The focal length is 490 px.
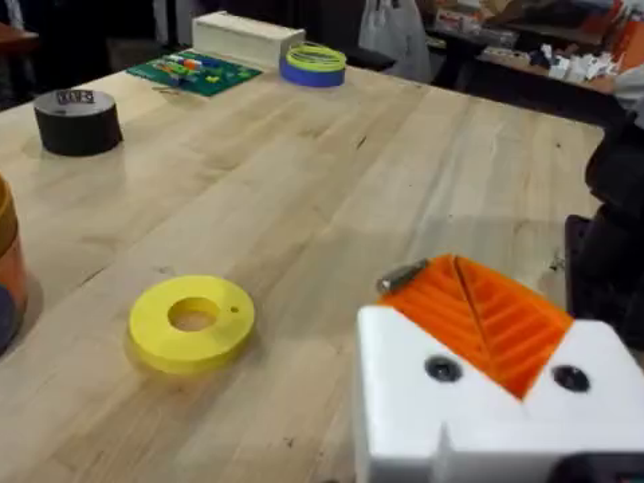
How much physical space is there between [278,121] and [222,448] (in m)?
0.52

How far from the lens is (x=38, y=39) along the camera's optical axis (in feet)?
4.11

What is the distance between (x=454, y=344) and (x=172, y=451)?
234 mm

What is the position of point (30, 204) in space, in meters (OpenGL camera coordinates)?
(-0.283, 0.036, -0.483)

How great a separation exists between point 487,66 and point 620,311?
1656 mm

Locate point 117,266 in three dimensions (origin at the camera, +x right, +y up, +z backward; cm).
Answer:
(-17.5, -2.1, -42.4)

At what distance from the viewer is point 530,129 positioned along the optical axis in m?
0.82

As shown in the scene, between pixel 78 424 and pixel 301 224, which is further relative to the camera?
pixel 301 224

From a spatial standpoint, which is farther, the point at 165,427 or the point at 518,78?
the point at 518,78

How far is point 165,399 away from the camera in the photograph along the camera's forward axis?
32.2cm

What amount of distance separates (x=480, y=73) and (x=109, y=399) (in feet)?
6.20

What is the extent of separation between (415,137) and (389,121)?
61 mm

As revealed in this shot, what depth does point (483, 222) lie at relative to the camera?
0.55m

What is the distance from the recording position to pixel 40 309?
1.228 ft

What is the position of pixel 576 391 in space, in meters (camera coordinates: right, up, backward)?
(0.058, -0.034, -0.110)

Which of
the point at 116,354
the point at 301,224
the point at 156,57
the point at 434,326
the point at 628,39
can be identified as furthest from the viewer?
the point at 156,57

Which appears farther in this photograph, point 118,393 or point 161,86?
point 161,86

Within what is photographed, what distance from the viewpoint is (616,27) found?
1749mm

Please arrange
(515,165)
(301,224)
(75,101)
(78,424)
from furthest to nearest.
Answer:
(515,165), (75,101), (301,224), (78,424)

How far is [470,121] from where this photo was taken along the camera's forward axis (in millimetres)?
816

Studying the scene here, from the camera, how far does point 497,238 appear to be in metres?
0.53

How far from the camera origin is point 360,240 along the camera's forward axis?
495mm

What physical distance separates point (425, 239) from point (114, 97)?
1.654ft
